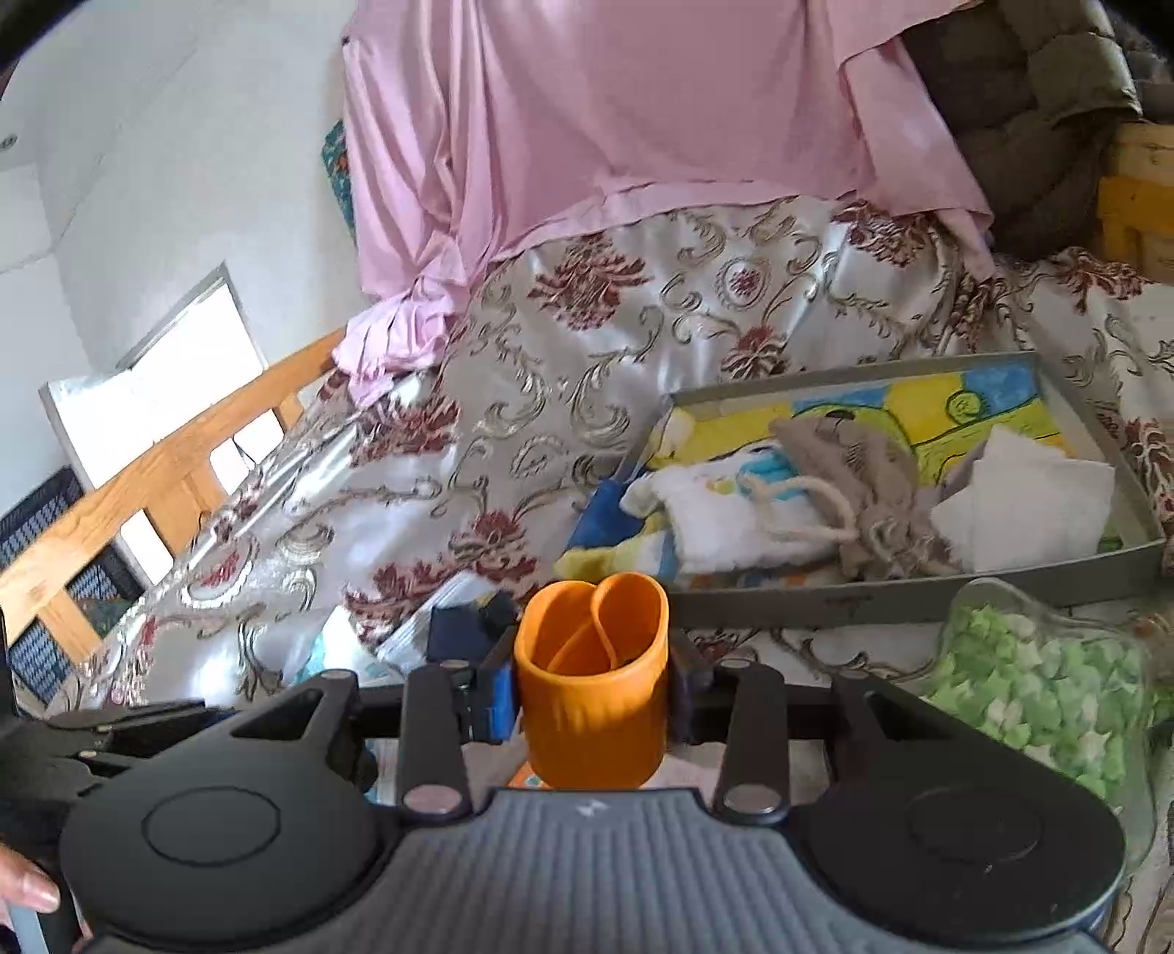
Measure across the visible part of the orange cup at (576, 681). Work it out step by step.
Actual size ≈ 2.9 cm
Opposite edges: (519, 681), (665, 681)
Size in the image = 665 - 519 = 146 px
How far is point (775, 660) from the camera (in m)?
0.253
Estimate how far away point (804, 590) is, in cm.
24.7
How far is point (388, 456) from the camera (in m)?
0.529
